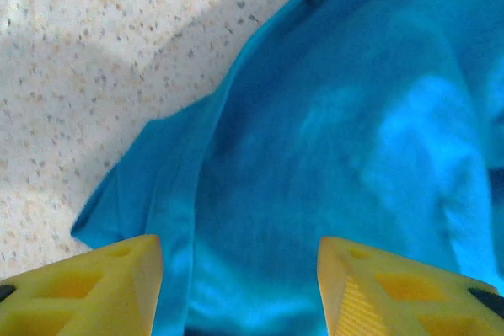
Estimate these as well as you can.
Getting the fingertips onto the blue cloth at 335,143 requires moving 1.4 inches right, 0.5 inches up and 1.7 inches forward.
